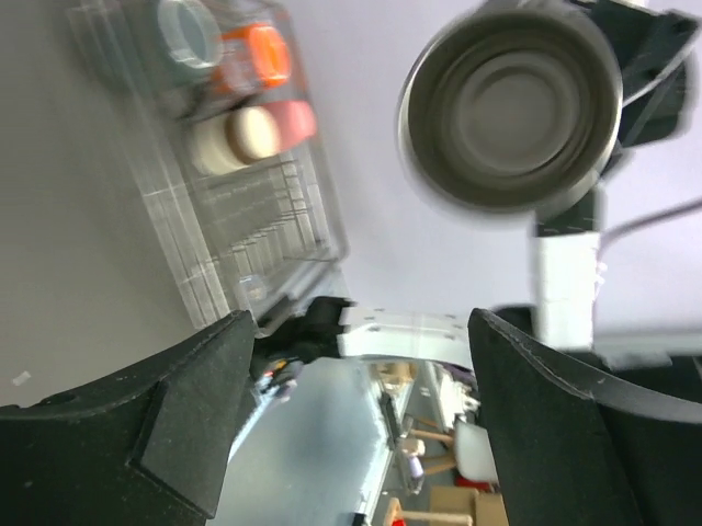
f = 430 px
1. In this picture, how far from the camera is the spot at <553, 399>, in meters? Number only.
0.082
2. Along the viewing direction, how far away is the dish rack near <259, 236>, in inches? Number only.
27.5
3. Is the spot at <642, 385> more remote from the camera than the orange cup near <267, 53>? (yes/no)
yes
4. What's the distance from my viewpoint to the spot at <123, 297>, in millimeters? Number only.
459
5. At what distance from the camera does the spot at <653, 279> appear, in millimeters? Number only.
763
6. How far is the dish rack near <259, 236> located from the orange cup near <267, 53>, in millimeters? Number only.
272
